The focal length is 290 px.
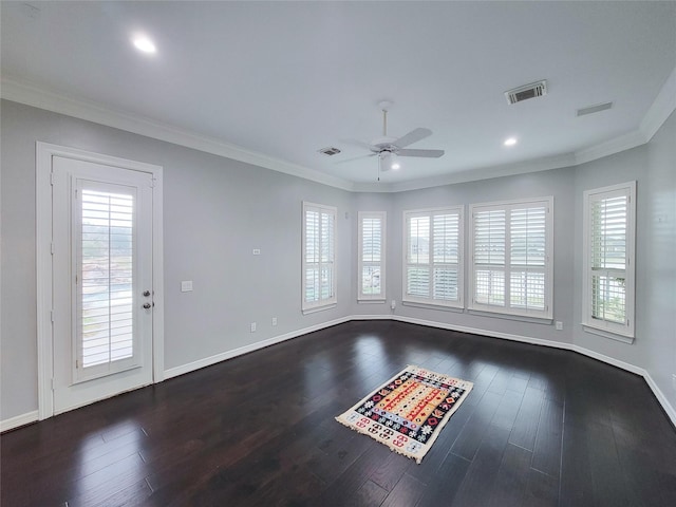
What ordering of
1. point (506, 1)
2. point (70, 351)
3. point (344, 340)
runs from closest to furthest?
point (506, 1) < point (70, 351) < point (344, 340)

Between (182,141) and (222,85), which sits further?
(182,141)

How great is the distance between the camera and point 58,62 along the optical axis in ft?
7.10

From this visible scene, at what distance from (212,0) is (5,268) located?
8.74 feet

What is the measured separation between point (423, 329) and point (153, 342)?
168 inches

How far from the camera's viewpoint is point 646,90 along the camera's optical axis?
2502mm

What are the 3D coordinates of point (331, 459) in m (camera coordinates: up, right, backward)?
(-1.47, -0.05, -2.06)

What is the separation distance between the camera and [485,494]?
1765mm

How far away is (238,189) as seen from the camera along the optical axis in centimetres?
402

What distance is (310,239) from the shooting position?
5.14 metres

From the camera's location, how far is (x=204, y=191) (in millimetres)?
3664

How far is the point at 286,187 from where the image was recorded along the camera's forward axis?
15.4 ft

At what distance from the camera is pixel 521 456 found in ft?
6.87

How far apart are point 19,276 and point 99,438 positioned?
1.52 meters

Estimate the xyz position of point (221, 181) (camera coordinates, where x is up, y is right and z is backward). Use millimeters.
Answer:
(957, -1544, -3834)

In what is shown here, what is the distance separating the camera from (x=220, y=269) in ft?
12.6

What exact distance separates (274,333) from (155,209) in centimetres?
241

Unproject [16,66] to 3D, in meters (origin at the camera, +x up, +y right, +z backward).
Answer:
(1.42, -2.43, -2.19)

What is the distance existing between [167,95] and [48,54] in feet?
2.50

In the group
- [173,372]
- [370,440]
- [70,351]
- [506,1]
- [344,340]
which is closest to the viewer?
[506,1]

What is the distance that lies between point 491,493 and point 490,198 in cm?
431

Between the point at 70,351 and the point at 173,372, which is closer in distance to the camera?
the point at 70,351
